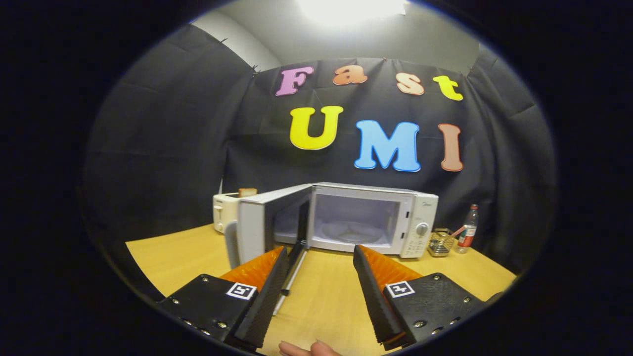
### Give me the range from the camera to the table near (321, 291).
Approximately 27.4 cm.

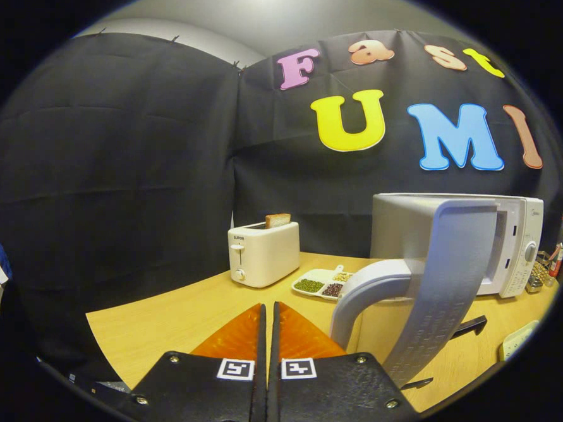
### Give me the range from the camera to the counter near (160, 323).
Approximately 30.1 cm.

